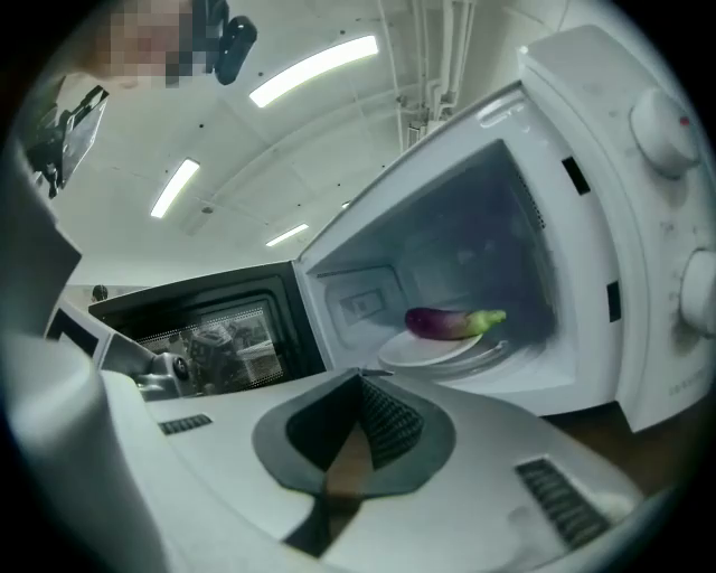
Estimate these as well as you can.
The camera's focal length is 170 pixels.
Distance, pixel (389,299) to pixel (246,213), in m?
4.057 metres

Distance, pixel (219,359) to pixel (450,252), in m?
0.454 metres

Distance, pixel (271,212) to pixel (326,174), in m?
1.536 metres

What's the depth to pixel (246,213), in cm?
315.2 centimetres

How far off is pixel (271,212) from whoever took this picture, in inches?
136.0 inches

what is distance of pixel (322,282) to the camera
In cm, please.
27.8 centimetres

